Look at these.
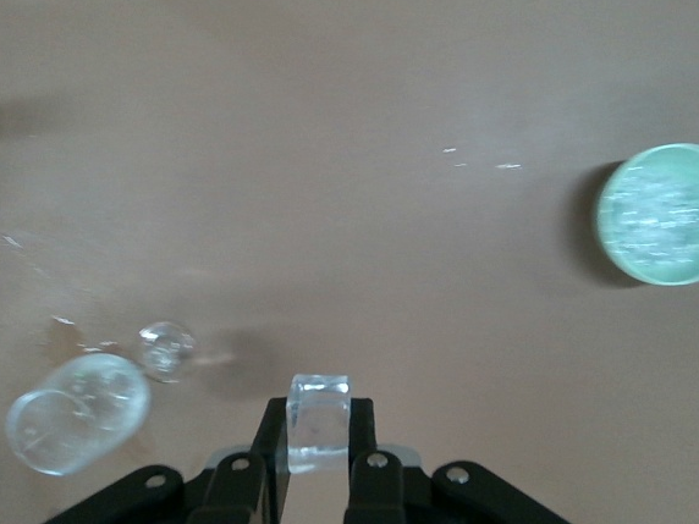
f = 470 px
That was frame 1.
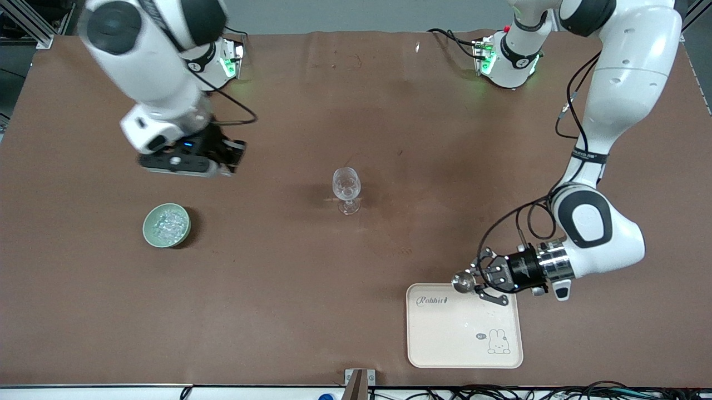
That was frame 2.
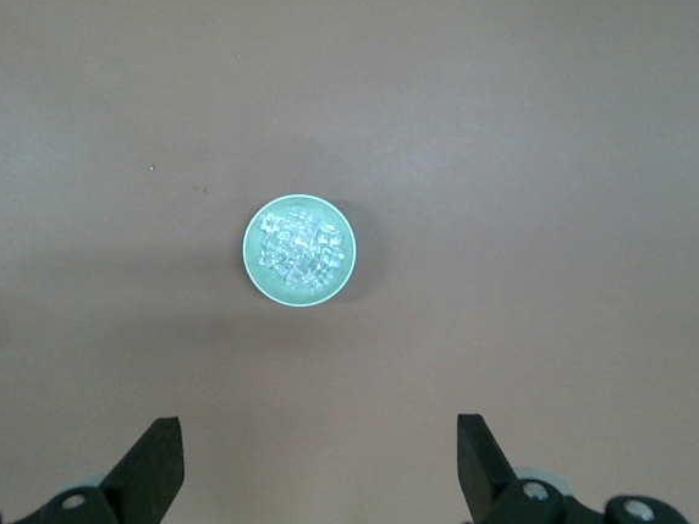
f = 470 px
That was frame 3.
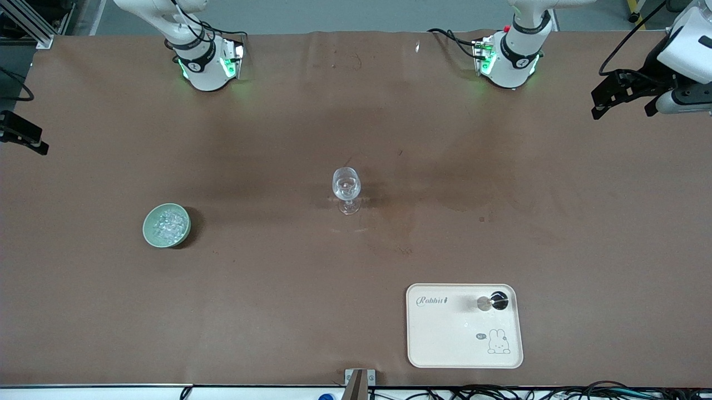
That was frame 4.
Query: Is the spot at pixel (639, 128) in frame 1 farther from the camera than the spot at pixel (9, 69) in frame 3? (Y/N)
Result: N.
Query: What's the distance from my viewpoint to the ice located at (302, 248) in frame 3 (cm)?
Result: 58.8
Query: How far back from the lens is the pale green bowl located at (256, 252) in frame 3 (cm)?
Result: 58.3
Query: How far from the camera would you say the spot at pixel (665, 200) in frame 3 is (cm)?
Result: 61.2
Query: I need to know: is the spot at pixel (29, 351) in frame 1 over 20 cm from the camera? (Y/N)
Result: Y.
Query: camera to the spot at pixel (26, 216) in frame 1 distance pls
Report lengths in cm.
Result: 52.7
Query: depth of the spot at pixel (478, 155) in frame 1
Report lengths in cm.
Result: 50.1
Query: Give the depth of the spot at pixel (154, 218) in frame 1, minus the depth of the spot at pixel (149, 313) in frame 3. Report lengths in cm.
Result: -10.0
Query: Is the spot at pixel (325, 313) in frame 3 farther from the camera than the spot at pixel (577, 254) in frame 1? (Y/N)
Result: Y.
